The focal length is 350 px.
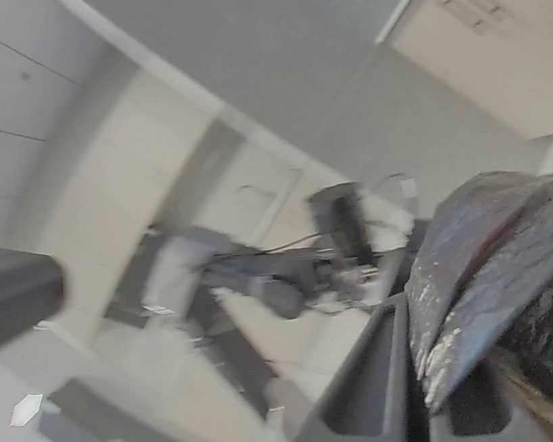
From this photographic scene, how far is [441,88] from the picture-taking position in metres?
1.02

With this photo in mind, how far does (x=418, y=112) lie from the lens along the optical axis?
40.71 inches

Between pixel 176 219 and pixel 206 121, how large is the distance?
80.3cm

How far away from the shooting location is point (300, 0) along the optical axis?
1006 mm

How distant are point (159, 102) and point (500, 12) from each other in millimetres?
2590

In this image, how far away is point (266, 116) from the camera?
1.06 metres

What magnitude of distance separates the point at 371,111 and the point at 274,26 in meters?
0.42

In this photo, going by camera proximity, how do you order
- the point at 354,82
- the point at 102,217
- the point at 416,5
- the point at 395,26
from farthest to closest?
1. the point at 102,217
2. the point at 354,82
3. the point at 395,26
4. the point at 416,5

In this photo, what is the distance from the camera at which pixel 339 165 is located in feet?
3.50

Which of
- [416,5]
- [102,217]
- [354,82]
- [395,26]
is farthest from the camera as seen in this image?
[102,217]

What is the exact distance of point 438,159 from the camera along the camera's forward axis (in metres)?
1.05

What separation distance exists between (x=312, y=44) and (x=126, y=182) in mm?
2154

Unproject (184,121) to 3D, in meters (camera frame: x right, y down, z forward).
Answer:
(-0.721, -0.709, 2.699)

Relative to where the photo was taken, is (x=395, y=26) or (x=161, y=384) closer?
(x=395, y=26)

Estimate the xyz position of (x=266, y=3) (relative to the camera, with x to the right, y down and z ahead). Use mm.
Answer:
(-73, -680, 1013)

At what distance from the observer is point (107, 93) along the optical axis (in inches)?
114.60

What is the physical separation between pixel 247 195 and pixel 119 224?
1001 mm

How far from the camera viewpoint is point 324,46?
1.02m

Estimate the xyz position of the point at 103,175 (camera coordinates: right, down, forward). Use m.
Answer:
(-1.346, -0.282, 2.763)

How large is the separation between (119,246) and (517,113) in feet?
9.15

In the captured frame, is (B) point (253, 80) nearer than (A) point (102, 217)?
Yes

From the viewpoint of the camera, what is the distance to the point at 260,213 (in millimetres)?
2831

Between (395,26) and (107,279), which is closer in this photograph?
(395,26)
